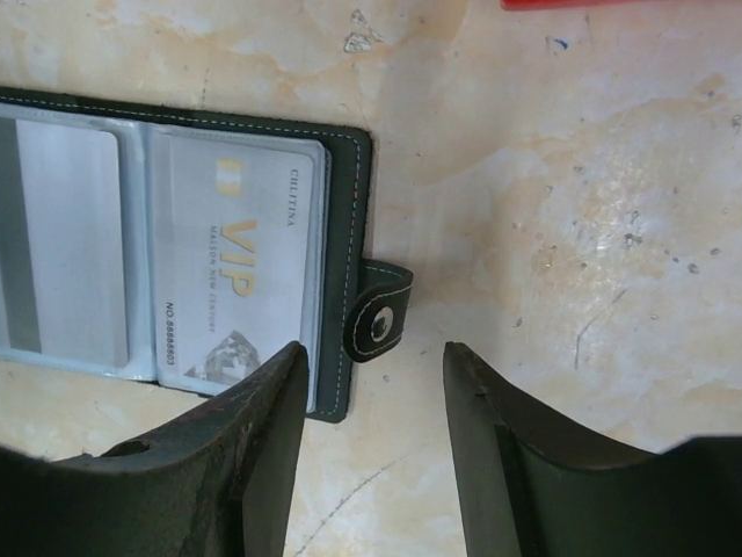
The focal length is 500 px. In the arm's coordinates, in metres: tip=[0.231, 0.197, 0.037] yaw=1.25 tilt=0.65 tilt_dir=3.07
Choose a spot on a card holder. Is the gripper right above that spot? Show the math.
Card holder: pixel (157, 223)
Going straight down, the gripper lands at: (377, 350)
Error right in the picture ≈ -0.078 m
Error up in the picture ≈ 0.035 m
Picture right, in the arm's axes = (cos(yaw), sin(yaw)) = (cos(1.25), sin(1.25)) = (0.315, 0.949)
Picture up, in the arm's axes = (-sin(yaw), cos(yaw)) = (-0.949, 0.315)
Move = error right * picture right + error up * picture up = -0.078 * (0.315, 0.949) + 0.035 * (-0.949, 0.315) = (-0.058, -0.063) m
Target = tip + move = (0.231, 0.197) + (-0.058, -0.063) = (0.173, 0.134) m
Distance to move = sqrt((-0.058)^2 + (-0.063)^2) = 0.086 m
Lined up (within 0.02 m)? 0.086 >= 0.02, so no
